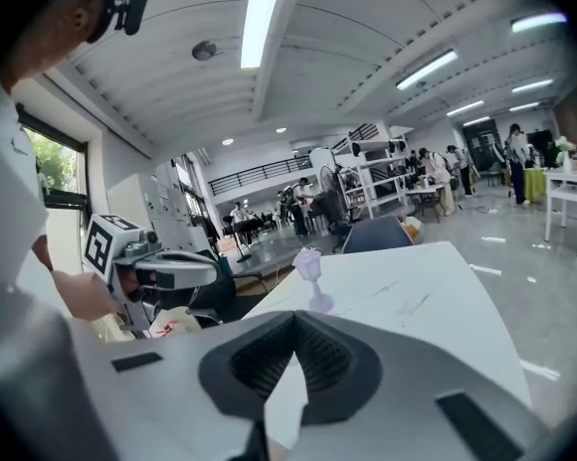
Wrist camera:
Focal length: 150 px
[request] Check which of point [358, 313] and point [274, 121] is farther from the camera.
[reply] point [274, 121]
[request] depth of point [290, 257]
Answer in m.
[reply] 2.7 meters
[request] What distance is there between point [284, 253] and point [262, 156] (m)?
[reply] 3.5 meters
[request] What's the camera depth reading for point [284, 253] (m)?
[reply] 3.0 meters
